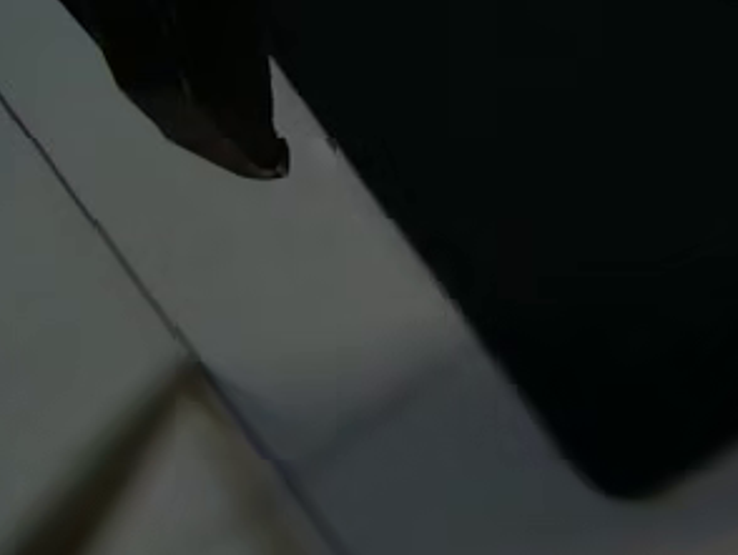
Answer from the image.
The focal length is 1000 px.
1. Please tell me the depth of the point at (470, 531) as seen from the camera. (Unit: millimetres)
717 millimetres
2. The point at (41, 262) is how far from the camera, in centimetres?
78.9 centimetres
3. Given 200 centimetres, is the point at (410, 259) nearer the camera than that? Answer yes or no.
yes
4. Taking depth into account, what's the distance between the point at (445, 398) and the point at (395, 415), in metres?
0.040 metres
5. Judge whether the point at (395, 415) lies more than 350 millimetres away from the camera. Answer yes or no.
yes
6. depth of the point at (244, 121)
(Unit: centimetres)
10.4 centimetres
